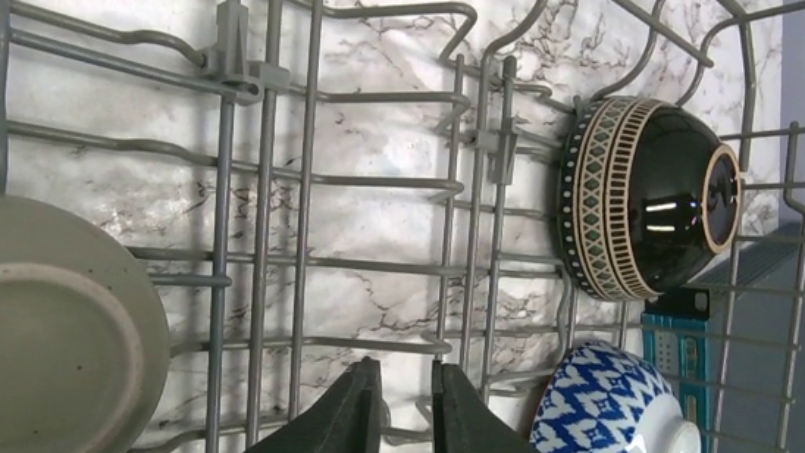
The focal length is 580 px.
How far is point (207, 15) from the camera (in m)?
0.177
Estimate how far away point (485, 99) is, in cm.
25.4
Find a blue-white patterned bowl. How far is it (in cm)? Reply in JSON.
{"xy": [608, 414], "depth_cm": 28.5}
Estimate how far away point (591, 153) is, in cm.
27.7
